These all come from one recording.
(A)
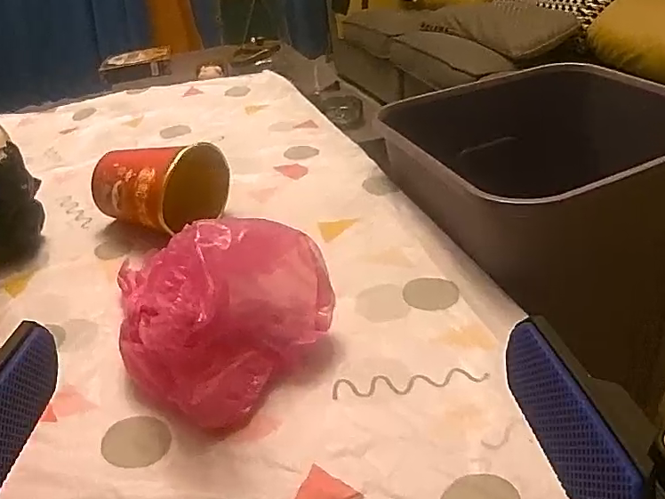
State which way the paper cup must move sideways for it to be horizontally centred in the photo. right
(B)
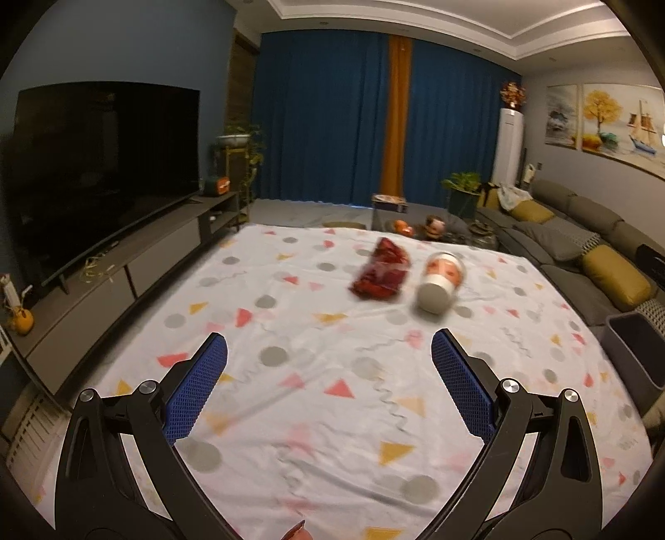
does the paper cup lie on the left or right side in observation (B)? right
